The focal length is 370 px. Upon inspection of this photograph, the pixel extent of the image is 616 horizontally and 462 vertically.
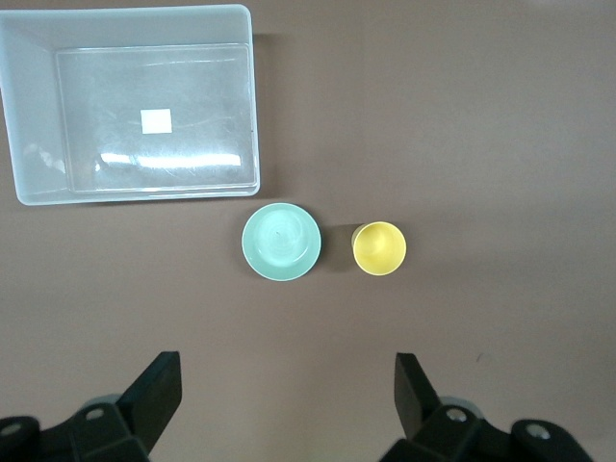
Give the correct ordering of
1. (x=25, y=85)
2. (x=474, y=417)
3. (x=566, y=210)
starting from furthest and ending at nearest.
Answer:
(x=566, y=210)
(x=25, y=85)
(x=474, y=417)

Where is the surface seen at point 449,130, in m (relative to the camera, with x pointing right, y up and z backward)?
(0.221, 0.168, -0.594)

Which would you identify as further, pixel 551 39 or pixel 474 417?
pixel 551 39

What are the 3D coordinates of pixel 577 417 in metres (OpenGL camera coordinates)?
(0.483, -0.330, -0.670)

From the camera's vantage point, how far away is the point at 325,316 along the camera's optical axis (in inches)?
24.66

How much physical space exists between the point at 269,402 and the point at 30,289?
0.435m

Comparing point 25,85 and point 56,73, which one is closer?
point 25,85

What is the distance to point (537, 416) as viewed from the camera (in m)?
0.666

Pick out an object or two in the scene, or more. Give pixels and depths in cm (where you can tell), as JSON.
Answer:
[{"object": "mint-green bowl", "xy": [281, 242], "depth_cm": 60.8}, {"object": "yellow cup", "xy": [379, 247], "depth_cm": 57.1}, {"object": "clear box", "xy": [34, 143]}]

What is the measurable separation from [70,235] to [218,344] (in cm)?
29.4

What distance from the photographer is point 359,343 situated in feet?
2.082

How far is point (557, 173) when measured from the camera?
24.02 inches

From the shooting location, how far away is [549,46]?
583 millimetres

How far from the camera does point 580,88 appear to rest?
59.4 centimetres

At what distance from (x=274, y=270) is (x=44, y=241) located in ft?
1.213

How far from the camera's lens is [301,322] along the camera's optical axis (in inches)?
24.65

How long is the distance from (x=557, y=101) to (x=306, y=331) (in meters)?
0.554

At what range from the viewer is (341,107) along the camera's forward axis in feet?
1.912
